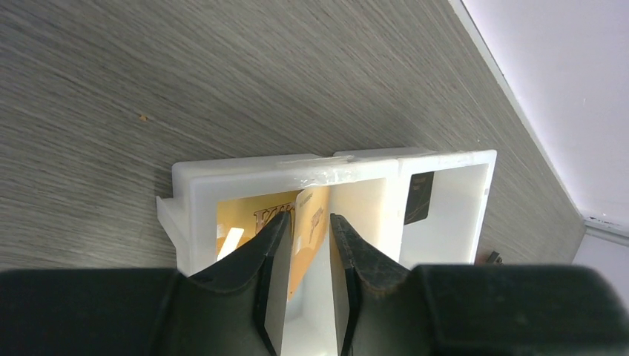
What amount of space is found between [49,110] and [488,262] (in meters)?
0.551

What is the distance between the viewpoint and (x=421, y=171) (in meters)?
0.205

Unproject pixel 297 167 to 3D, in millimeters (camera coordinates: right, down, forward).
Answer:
(-8, -6, 153)

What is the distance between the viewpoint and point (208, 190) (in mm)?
127

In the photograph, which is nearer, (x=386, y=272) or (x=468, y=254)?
(x=386, y=272)

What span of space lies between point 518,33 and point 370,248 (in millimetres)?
350

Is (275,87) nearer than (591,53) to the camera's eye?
Yes

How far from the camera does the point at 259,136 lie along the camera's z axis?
22.0 centimetres

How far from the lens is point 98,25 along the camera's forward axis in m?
0.155

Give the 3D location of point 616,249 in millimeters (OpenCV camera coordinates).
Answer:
(755, 176, 792)

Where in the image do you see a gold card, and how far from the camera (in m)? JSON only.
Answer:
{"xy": [317, 211], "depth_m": 0.212}

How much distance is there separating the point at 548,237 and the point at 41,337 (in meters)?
0.806

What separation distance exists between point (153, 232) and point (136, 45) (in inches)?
4.18

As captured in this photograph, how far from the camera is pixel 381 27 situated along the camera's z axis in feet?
0.849

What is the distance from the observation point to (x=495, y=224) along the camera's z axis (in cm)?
48.0

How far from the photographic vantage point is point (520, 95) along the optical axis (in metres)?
0.423

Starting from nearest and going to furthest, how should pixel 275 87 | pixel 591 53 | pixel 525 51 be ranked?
pixel 275 87
pixel 591 53
pixel 525 51

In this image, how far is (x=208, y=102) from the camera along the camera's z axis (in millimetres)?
194
